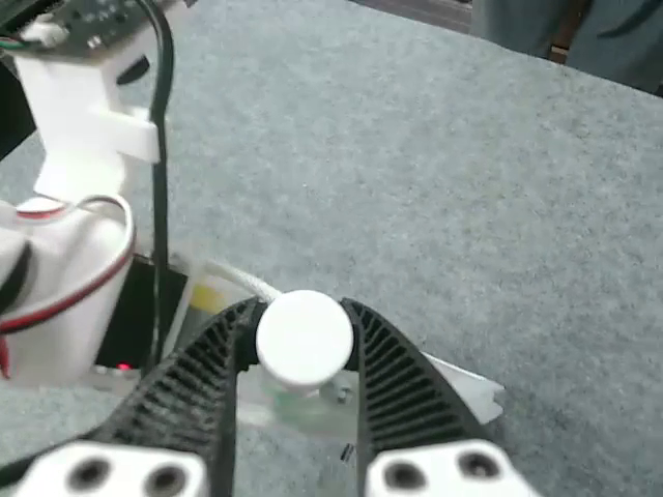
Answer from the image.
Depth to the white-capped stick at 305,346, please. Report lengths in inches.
5 in.
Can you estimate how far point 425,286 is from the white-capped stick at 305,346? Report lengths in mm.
250 mm.
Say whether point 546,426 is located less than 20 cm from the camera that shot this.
Nope.
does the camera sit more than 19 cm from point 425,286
Yep.
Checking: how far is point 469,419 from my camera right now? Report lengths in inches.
3 in.
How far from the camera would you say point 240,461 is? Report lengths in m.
0.32 m.
